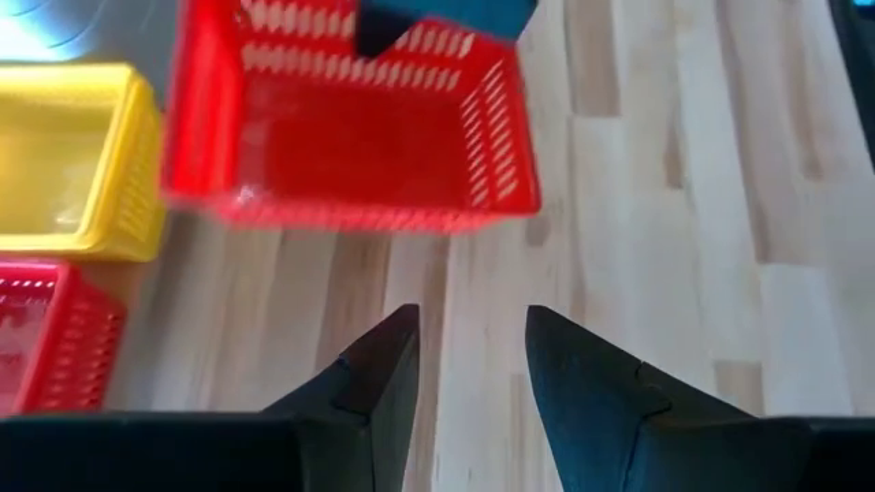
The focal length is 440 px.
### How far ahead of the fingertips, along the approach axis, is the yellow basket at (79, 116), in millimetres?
213 millimetres

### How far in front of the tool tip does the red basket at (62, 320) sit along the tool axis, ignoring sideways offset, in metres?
0.103 metres

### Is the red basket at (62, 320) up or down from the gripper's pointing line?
Down

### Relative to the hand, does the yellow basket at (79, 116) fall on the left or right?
Left

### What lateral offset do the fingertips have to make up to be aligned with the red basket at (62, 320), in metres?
Left by 0.206 metres

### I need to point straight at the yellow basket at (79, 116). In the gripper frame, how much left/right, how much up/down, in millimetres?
Left by 256 millimetres, up by 39 millimetres

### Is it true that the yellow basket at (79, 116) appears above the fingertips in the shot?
Yes

